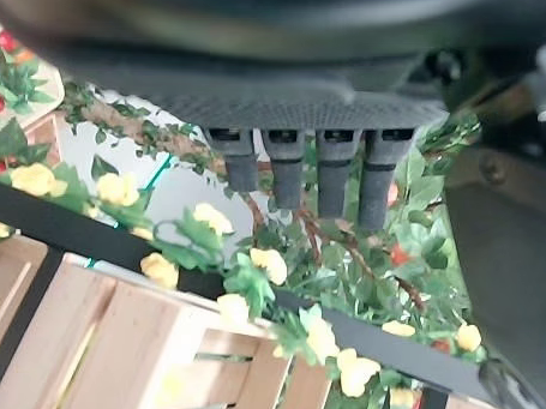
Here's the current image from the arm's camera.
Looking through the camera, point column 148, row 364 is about 22.4 cm away.
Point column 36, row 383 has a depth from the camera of 24.9 cm.
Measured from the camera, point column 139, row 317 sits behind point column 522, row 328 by 16.6 cm.
